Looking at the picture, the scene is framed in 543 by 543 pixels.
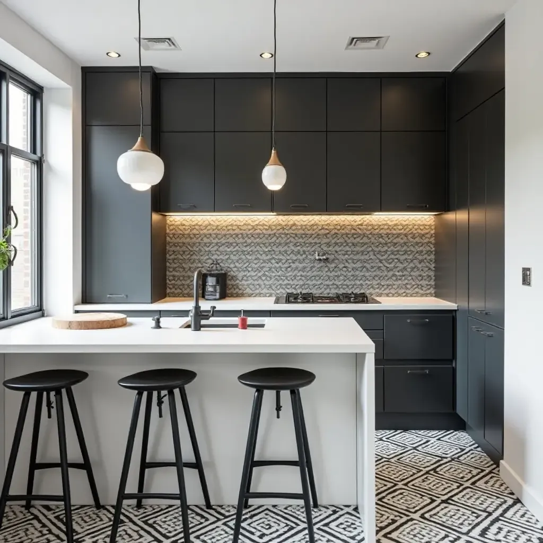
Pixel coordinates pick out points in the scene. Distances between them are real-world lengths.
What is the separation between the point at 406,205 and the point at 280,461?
2414 mm

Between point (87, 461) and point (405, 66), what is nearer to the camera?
point (87, 461)

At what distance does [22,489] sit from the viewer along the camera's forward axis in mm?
2686

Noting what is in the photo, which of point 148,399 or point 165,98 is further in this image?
point 165,98

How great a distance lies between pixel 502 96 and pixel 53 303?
344 centimetres

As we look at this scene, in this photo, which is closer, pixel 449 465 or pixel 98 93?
pixel 449 465

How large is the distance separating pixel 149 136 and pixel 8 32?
1.21 meters

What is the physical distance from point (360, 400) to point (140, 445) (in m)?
1.18

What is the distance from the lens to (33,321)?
134 inches

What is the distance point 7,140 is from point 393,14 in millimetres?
2622

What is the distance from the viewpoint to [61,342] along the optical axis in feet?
7.65

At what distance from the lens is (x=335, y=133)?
4.13 m

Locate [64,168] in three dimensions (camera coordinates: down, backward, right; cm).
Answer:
(-79, -387, -159)

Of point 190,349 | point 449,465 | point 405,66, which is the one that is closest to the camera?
point 190,349

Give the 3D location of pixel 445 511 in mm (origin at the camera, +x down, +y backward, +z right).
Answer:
(1269, -2658, 917)

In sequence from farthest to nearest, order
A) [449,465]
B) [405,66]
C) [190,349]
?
[405,66] > [449,465] > [190,349]

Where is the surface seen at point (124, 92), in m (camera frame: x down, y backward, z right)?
(-1.43, -4.02, -1.17)

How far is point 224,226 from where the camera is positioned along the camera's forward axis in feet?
15.0

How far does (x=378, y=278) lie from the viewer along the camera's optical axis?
4.55 metres

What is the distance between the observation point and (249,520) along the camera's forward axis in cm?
256

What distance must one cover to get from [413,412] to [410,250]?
56.6 inches

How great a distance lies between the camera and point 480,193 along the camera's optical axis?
11.1 ft

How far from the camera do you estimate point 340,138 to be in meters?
4.13
